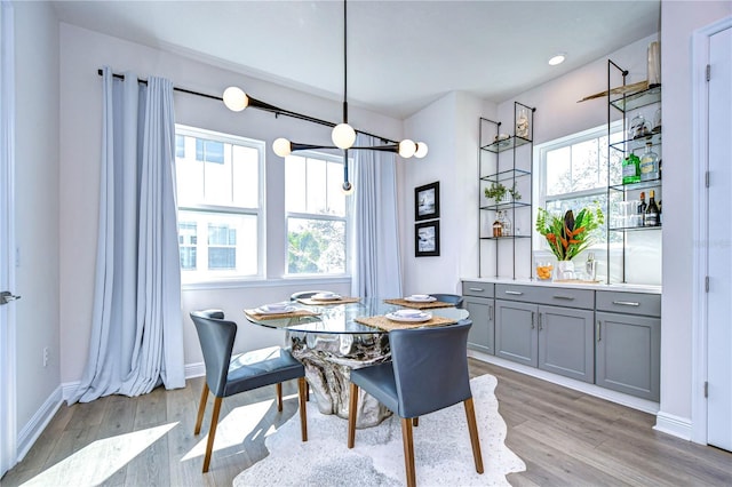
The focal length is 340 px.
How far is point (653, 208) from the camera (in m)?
2.617
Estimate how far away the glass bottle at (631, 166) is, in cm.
273.0
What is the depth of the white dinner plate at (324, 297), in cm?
274.6
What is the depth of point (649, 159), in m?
2.625
